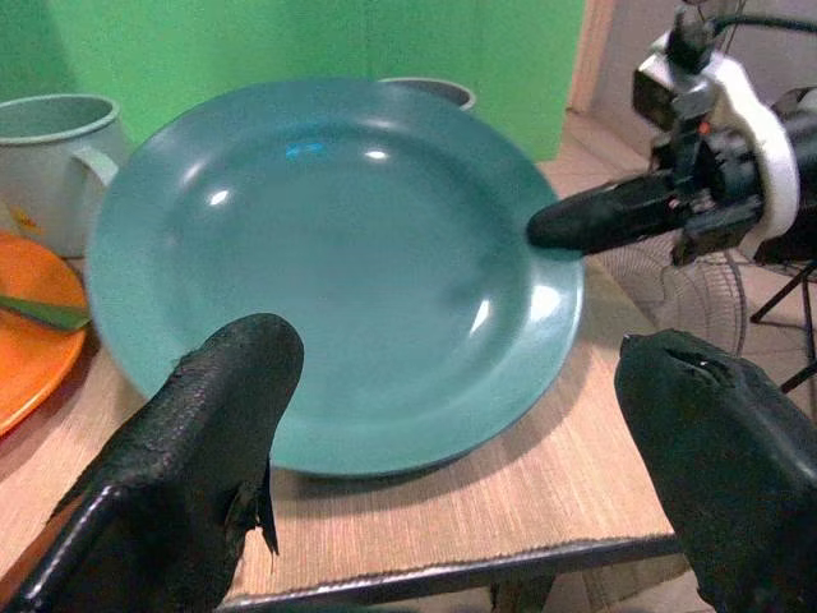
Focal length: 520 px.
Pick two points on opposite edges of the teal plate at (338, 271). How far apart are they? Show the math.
Actual size: about 21.5 cm
Endpoints: (131, 160), (550, 384)
Apparent size = sqrt((550 - 131)^2 + (384 - 160)^2) = 475 px
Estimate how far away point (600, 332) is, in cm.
26.4
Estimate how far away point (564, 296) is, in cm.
24.2
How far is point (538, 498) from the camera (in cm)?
19.7
